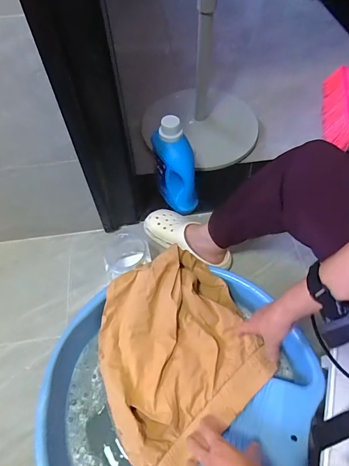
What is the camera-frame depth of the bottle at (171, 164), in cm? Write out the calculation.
Opposite edges: (166, 115), (183, 214)
Real size across the line of sight ≈ 26.4 cm
Apparent size = √((183 - 166)² + (214 - 115)²) = 100 px
Focal length ≈ 330 px
Depth = focal length × real size / apparent size = 330 × 26.4 / 100 = 87.1 cm
